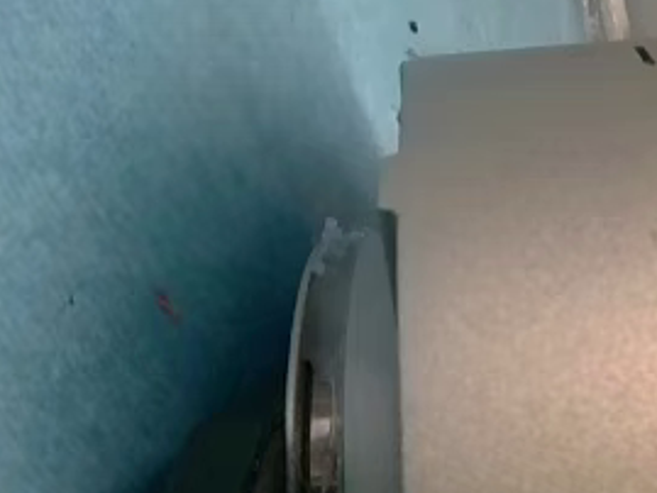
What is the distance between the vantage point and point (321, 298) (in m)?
0.09

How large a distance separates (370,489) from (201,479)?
1.4 centimetres

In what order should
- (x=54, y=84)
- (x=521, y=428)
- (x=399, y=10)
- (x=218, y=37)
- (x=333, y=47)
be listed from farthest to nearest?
(x=399, y=10), (x=333, y=47), (x=218, y=37), (x=54, y=84), (x=521, y=428)

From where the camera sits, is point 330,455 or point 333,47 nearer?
point 330,455

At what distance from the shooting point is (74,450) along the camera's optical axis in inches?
3.40

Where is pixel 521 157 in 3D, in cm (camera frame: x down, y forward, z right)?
(-0.7, 7.8, 1.6)

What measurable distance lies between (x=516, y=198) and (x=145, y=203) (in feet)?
0.15

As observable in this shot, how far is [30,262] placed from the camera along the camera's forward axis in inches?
3.43

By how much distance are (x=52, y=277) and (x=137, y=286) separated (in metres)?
0.01

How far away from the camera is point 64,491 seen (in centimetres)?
8.5

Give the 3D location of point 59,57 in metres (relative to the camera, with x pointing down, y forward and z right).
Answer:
(-0.018, 0.097, -0.026)

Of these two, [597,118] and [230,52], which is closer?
[597,118]

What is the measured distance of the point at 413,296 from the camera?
2.80 inches

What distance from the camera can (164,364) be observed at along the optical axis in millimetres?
102

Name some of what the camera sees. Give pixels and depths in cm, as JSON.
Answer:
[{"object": "housing", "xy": [567, 403], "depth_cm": 6.5}]

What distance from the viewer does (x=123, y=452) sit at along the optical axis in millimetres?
92

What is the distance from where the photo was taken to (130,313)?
98 millimetres
